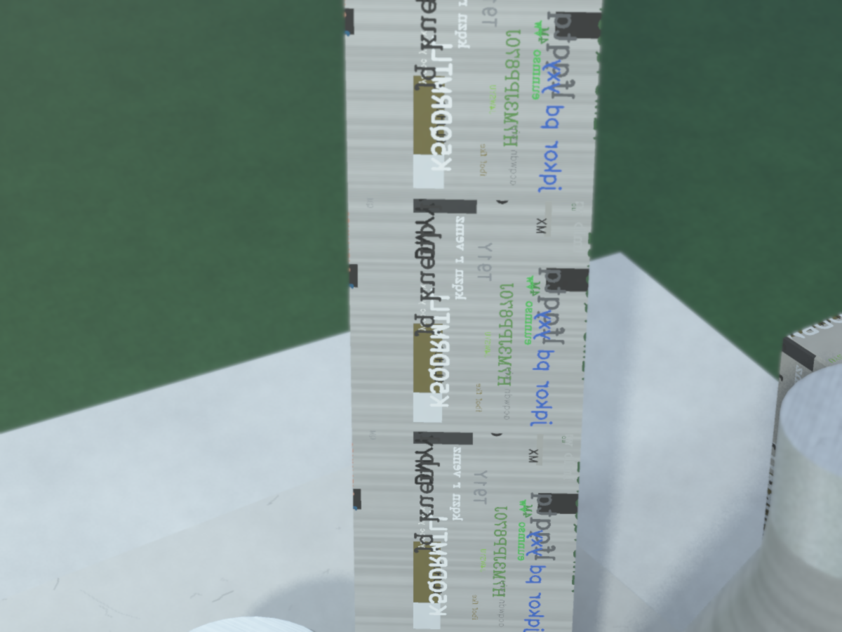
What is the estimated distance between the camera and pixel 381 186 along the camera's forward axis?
46.7 centimetres

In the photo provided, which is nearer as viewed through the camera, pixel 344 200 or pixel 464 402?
pixel 464 402

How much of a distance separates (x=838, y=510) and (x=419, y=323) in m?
0.197

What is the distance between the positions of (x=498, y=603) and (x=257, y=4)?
2.543 meters

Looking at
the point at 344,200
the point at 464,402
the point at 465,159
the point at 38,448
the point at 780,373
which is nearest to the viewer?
the point at 465,159

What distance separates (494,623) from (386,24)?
152 millimetres

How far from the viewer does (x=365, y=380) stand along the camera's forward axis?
1.616ft

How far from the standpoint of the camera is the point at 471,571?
51.9 centimetres

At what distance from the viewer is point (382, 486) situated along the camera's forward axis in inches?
19.98

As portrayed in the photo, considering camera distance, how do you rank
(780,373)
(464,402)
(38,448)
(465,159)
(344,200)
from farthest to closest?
(344,200)
(38,448)
(780,373)
(464,402)
(465,159)

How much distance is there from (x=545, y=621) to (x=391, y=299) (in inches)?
3.66

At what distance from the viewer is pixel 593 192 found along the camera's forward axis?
8.493 ft

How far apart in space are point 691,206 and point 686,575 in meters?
1.814

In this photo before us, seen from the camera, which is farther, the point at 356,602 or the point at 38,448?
the point at 38,448

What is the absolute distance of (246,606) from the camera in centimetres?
75.6

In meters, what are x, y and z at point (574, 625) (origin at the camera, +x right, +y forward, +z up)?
(0.050, 0.749, -0.101)

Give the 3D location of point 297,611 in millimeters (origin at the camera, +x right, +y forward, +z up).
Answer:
(-41, 754, -97)

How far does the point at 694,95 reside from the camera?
2793mm

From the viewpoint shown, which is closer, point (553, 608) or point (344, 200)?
point (553, 608)

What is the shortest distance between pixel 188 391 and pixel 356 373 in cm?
38.1

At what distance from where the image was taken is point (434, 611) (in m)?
0.526

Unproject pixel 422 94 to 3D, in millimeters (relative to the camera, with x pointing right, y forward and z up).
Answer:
(0, 456, 44)

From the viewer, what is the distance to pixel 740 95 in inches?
109.90
